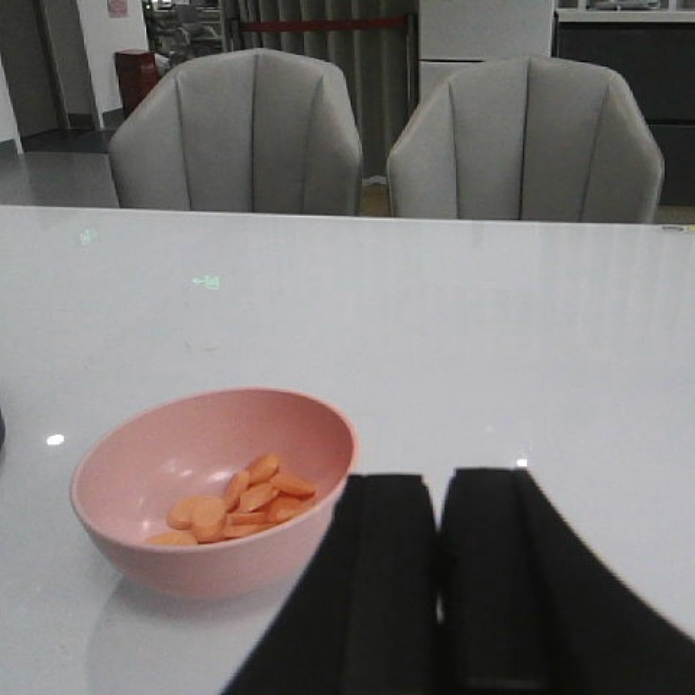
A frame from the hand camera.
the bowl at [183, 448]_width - 12 centimetres
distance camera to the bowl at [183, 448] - 39 centimetres
